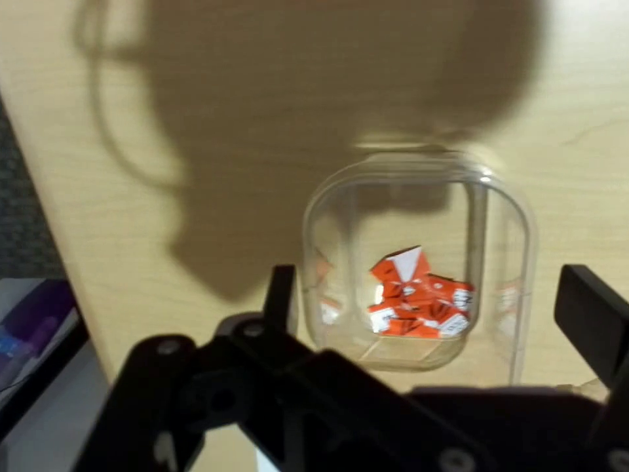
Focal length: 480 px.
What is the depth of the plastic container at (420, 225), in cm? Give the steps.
Real size ≈ 17.0 cm
Edges: (304, 249), (532, 271)
Size in the image = sqrt((532 - 304)^2 + (271 - 249)^2) = 229 px
Depth = focal length * real size / size in the image = 480 * 17.0 / 229 = 35.6 cm
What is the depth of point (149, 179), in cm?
36.9
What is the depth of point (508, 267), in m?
0.36
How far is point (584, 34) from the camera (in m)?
0.28
